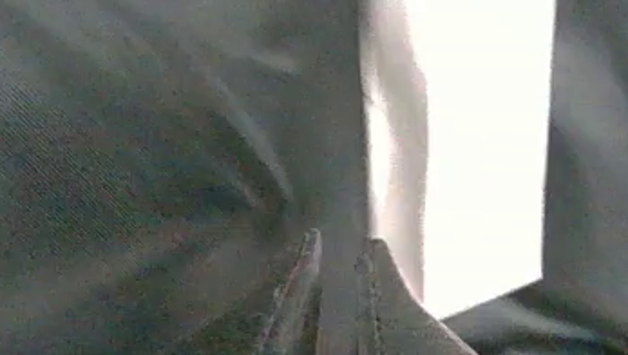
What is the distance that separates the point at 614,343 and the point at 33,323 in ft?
0.490

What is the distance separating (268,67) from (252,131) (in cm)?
1.2

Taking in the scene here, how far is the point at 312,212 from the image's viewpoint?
161 mm

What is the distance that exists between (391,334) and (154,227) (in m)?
0.067

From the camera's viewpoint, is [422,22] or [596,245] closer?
[422,22]

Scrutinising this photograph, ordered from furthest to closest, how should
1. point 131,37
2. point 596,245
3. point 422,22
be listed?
point 596,245
point 422,22
point 131,37

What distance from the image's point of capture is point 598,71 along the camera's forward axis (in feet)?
0.565

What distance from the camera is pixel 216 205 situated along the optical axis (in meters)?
0.151

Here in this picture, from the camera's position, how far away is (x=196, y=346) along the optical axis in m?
0.091

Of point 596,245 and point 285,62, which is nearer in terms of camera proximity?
point 285,62

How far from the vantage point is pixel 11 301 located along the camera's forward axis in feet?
0.461

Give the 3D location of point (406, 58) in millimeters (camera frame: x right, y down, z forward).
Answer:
(19, -24, 156)

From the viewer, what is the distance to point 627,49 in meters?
0.170

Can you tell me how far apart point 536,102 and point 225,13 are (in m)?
0.075

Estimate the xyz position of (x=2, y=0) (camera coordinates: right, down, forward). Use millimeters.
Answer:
(-48, -27, 123)

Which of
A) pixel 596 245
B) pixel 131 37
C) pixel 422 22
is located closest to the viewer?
pixel 131 37

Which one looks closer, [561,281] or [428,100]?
[428,100]

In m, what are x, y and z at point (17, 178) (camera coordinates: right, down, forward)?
(-0.049, 0.000, 0.133)

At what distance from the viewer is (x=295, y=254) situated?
131 mm

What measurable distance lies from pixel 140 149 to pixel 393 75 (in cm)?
5.2

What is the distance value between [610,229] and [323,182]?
0.080 metres

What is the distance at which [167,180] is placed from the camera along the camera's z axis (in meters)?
0.145

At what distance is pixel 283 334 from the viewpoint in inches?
3.73
